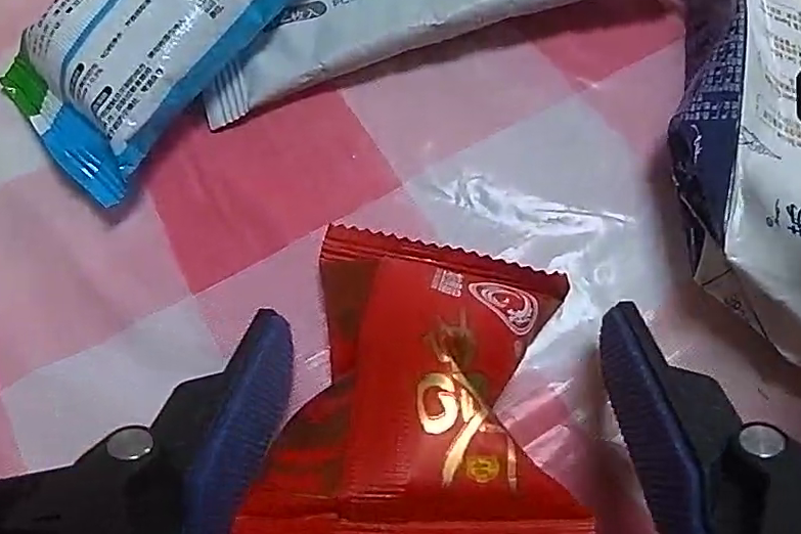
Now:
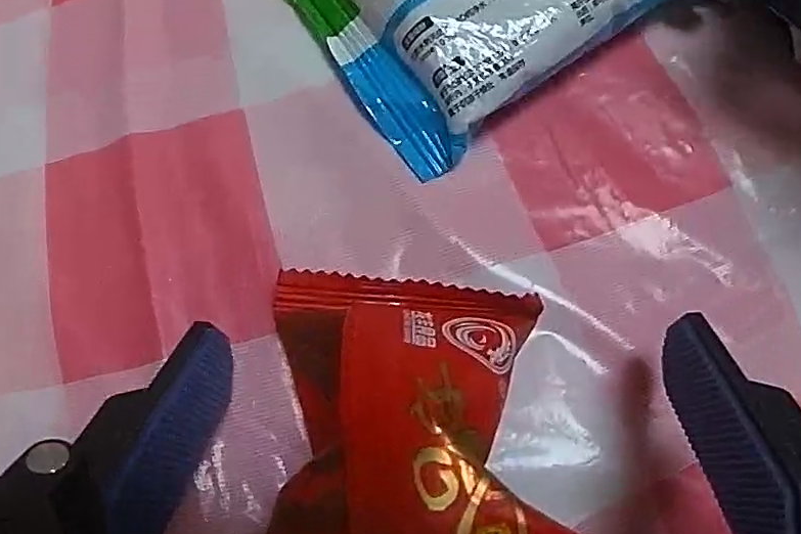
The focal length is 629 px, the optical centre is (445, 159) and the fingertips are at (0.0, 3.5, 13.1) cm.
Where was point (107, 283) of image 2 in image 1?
out of view
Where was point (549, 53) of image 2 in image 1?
[189, 54]
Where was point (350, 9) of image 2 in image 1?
[43, 86]
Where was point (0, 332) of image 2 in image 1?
out of view
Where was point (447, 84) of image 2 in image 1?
[101, 113]
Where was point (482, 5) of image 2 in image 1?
[119, 35]
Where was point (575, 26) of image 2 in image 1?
[207, 21]
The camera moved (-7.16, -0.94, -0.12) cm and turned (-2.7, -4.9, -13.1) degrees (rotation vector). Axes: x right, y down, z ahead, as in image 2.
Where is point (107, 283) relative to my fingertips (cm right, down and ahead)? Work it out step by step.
Match in image 1: out of view, so can't triangulate
Depth by eye ≈ 12.2 cm
Right of the camera ≈ -7.4 cm
Down from the camera ≈ 2.7 cm
From the fingertips = (right, down, depth) - fingertips = (-7.4, 2.7, 12.2) - (0.0, 3.5, 13.1) = (-7.4, -0.8, -0.9) cm
Would closing now pinch that exact spot? no
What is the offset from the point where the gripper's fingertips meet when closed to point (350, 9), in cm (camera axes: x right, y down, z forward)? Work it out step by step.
Match in image 1: (43, 86)
Lens distortion: too large to triangulate
Depth by eye ≈ 15.7 cm
Right of the camera = (x - centre x) × depth / focal length = (350 - 445) × 15.7 / 629 = -2.4 cm
Down from the camera = (y - centre y) × depth / focal length = (9 - 159) × 15.7 / 629 = -3.7 cm
From the fingertips = (right, down, depth) - fingertips = (-2.4, -3.7, 15.7) - (0.0, 3.5, 13.1) = (-2.4, -7.2, 2.6) cm
Would closing now pinch that exact spot? no
